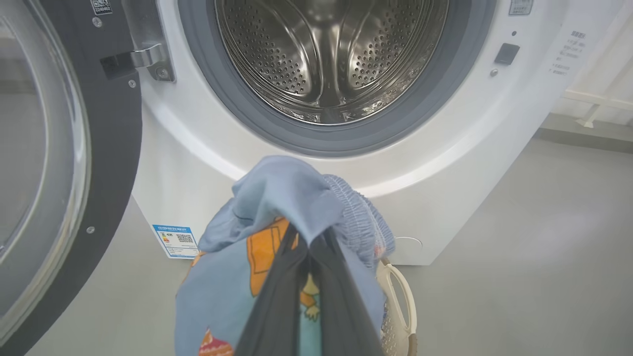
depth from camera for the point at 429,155 35.7 centimetres
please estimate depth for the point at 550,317 49.9 centimetres
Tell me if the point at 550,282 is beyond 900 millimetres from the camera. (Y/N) N
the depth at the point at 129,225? 56.5 centimetres
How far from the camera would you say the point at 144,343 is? 40.2 centimetres
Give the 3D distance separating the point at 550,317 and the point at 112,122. 82.1 centimetres
